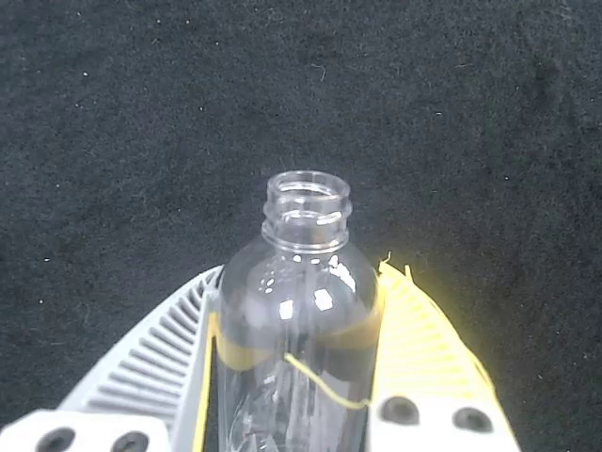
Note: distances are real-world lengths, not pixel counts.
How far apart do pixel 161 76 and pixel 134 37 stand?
0.062 ft

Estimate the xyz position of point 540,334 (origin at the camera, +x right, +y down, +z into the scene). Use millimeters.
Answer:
(111, 51, 190)

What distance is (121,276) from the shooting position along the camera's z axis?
0.174 metres

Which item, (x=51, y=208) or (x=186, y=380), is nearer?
(x=186, y=380)

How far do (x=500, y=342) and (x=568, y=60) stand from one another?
0.131 meters

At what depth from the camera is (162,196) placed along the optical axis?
0.577ft

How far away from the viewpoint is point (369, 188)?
0.185m

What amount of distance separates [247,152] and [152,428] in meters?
0.125

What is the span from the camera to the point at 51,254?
0.172 m

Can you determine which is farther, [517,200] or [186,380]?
[517,200]

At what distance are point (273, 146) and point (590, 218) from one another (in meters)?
0.147

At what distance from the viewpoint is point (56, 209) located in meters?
0.172

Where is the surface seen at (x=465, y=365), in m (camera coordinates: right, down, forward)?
(0.037, 0.031, 0.091)

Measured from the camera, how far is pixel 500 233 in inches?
7.48

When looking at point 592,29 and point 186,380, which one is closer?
point 186,380

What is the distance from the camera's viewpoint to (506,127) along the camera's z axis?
0.191 metres

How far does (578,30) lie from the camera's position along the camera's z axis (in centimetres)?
19.5

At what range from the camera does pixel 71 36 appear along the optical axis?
173 mm

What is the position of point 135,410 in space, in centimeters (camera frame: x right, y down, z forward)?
(-2.9, 3.6, 8.1)

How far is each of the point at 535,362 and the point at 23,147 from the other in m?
0.234

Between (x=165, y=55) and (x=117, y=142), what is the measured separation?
0.041 metres
